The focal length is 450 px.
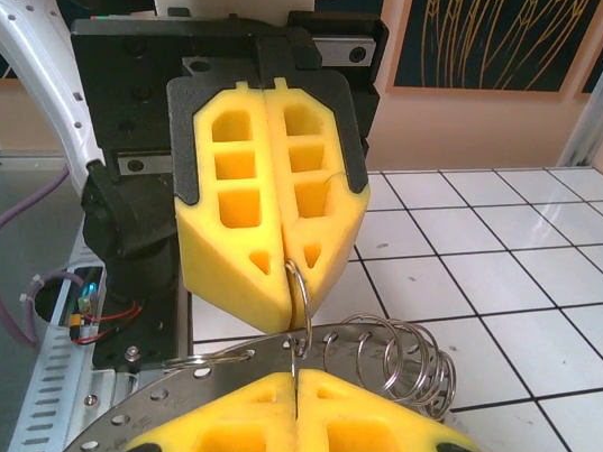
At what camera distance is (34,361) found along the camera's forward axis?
1.233ft

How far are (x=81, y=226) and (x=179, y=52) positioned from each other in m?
0.46

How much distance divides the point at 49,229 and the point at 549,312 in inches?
22.94

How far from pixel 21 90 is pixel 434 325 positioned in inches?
24.48

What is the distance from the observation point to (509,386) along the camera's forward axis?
0.41 meters

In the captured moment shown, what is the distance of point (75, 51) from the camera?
0.404ft

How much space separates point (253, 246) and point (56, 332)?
378 mm

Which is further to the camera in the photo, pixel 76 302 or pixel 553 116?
pixel 553 116

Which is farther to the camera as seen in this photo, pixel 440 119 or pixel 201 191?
pixel 440 119

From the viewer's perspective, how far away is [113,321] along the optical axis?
1.333ft

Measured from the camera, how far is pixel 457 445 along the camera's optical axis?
6.2cm

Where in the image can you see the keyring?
(382, 347)

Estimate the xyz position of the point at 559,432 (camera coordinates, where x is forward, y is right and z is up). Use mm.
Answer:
(375, 218, -174)

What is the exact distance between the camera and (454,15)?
2.197 ft

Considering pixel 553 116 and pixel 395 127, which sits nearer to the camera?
pixel 395 127

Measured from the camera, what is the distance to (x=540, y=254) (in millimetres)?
579

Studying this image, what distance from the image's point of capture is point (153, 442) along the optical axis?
0.06 metres

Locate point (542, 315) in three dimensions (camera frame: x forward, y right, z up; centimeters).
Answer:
(48.6, 26.2, -9.8)
